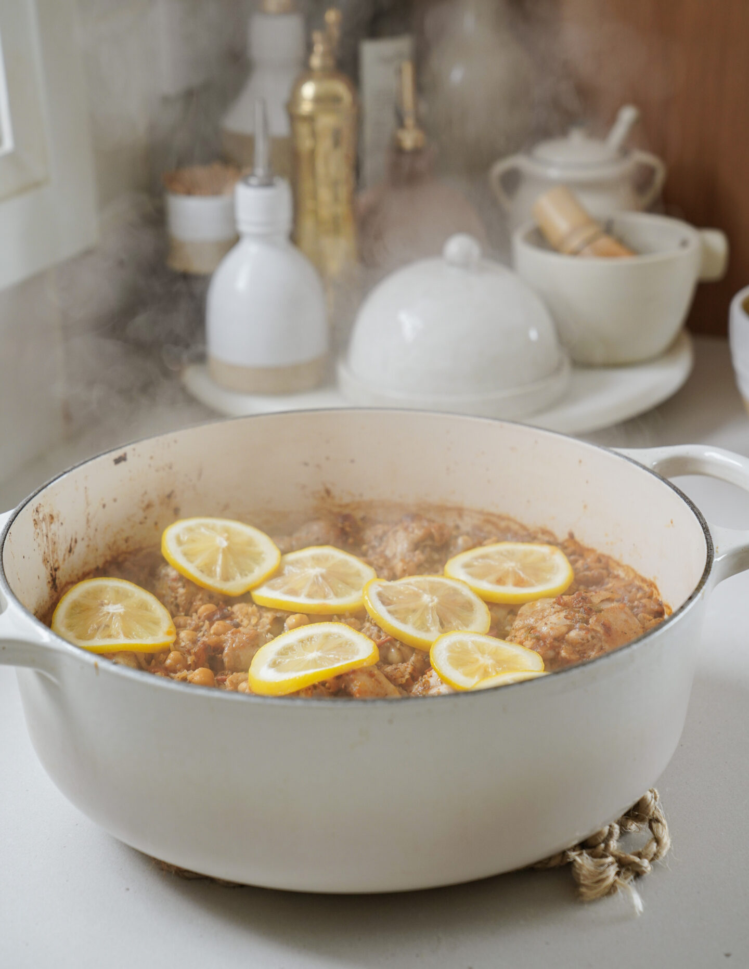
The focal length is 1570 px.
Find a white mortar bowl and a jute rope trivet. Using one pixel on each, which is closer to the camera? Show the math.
White mortar bowl: at (623, 286), depth ≈ 110.4 cm
Jute rope trivet: at (583, 857), depth ≈ 73.3 cm
Depths: 73.3 < 110.4
Closer to the camera: jute rope trivet
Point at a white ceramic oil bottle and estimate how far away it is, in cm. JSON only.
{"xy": [267, 294], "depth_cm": 107.1}
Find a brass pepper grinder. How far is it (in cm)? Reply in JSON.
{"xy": [325, 157], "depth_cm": 114.9}
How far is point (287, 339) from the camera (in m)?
1.082
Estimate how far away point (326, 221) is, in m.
1.172
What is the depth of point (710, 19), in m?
1.234
